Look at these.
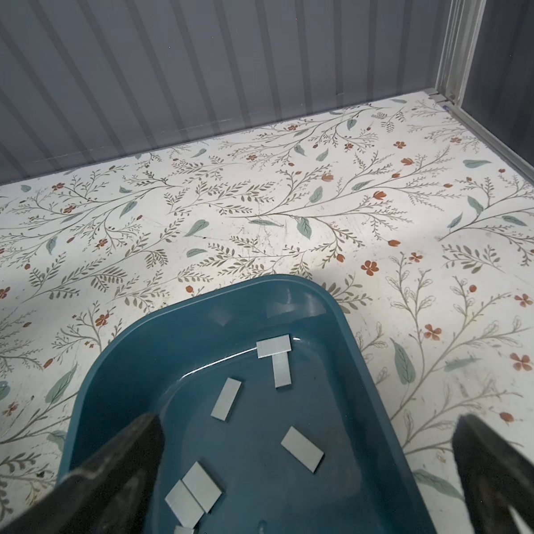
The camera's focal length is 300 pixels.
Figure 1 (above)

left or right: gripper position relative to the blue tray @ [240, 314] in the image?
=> right
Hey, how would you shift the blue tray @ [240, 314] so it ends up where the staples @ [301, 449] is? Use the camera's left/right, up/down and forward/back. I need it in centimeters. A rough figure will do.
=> right: 5 centimeters, down: 8 centimeters, back: 3 centimeters
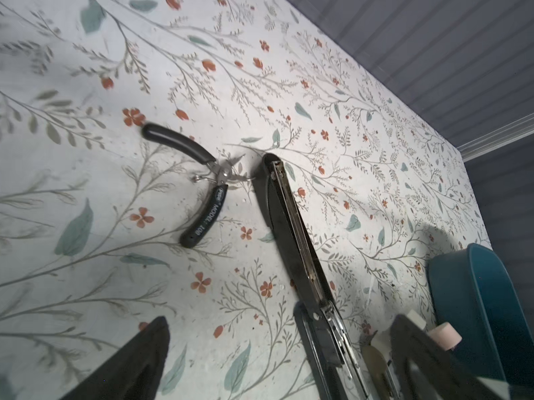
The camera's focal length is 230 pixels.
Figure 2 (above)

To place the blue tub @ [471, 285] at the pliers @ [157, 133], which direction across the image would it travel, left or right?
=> left
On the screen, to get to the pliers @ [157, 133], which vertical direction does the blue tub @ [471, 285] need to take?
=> up
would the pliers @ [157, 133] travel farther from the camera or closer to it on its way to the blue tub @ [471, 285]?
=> farther
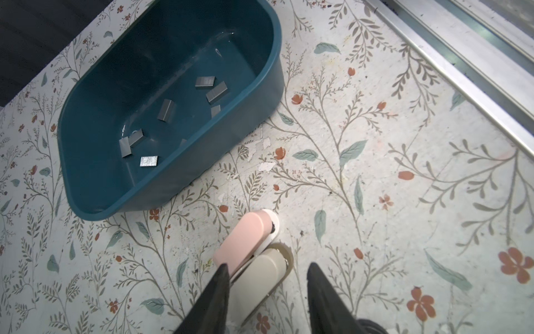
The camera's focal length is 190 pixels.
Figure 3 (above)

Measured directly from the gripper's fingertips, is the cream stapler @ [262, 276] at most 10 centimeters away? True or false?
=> true
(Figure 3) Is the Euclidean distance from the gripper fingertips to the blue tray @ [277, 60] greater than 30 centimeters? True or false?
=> false
